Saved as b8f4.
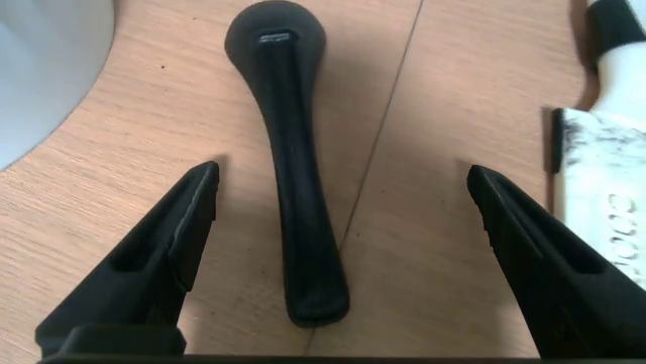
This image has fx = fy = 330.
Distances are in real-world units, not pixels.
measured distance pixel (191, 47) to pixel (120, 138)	55 millimeters
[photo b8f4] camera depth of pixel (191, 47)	161 millimeters
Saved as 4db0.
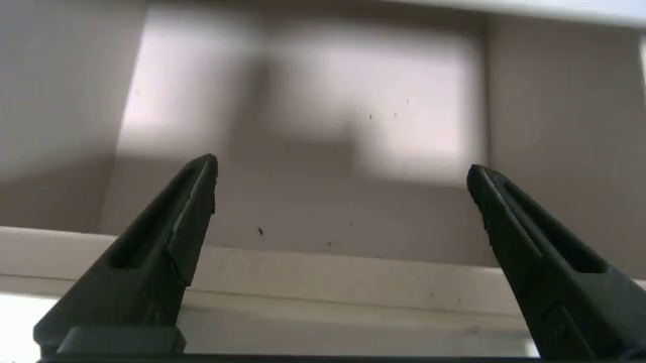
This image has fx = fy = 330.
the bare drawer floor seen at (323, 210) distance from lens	286 millimeters
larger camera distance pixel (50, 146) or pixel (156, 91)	pixel (156, 91)
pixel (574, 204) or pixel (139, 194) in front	pixel (574, 204)
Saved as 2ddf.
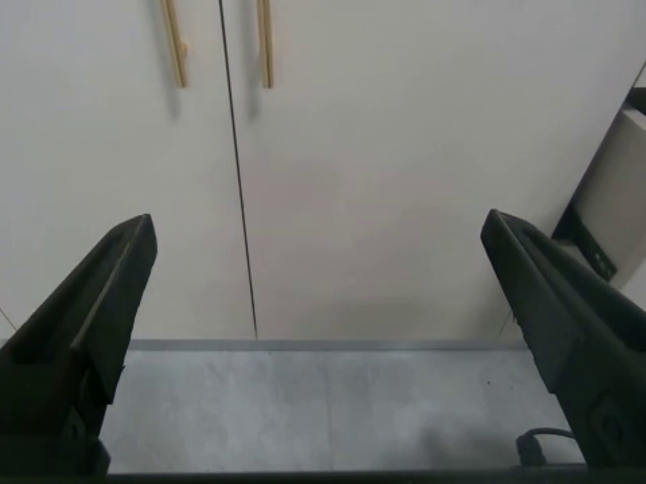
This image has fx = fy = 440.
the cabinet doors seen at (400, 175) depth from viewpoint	520 millimeters
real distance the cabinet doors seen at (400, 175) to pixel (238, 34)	236 millimeters
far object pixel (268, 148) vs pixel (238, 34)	pixel (268, 148)
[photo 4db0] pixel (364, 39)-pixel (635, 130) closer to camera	pixel (635, 130)
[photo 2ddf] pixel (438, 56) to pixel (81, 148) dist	379 millimeters
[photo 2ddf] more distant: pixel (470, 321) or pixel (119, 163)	pixel (470, 321)
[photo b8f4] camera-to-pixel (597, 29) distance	151 millimeters
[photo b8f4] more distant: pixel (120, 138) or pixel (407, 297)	pixel (120, 138)
